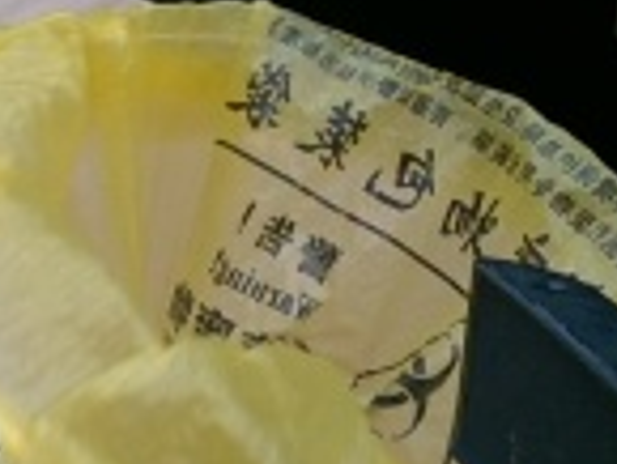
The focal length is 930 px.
Along the viewing direction, how far away is the black lettering located at (x=402, y=202)?
Answer: Approx. 22.3 centimetres
What's the distance from my viewpoint to point (x=448, y=274)?
Answer: Approx. 21.9 centimetres
Please report the distance between the lens and point (x=163, y=74).
Answer: Approx. 23.3 centimetres
From this vantage point, how far off is point (x=525, y=214)?
Answer: Approx. 21.4 centimetres
Tell me how far into the scene point (x=555, y=240) sits, measured from the camera.
Answer: Approx. 21.0 centimetres
